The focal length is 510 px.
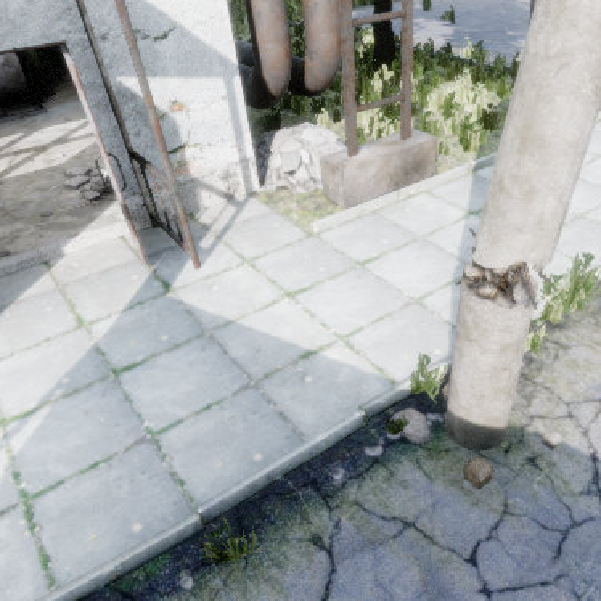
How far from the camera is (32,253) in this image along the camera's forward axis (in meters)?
7.23

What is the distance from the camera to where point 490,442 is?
3.80 m

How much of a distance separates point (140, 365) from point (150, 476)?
4.64 ft

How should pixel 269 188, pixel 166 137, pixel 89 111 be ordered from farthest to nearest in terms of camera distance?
1. pixel 269 188
2. pixel 166 137
3. pixel 89 111

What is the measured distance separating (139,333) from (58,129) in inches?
303

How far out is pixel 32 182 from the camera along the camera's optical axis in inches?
366

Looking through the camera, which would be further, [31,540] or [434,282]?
[434,282]

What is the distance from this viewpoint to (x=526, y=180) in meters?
2.76

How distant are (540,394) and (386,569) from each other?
2149 mm

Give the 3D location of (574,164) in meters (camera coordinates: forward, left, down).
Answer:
(2.68, -1.46, -0.71)

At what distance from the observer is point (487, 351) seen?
130 inches

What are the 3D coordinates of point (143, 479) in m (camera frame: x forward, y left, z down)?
(4.07, 1.21, 1.43)

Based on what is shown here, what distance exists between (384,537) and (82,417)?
292cm

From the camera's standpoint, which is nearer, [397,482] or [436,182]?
[397,482]

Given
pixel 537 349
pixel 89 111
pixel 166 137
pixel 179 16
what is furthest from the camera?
pixel 166 137

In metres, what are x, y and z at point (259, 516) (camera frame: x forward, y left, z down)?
(3.65, 0.29, 1.59)

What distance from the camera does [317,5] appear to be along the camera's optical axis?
8.26 meters

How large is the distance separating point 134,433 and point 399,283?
3214 millimetres

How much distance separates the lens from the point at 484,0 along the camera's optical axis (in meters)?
21.7

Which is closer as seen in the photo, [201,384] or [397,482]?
[397,482]

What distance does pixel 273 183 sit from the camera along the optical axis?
8.47 meters

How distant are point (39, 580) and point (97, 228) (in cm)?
511

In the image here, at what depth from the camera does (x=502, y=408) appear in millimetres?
3599
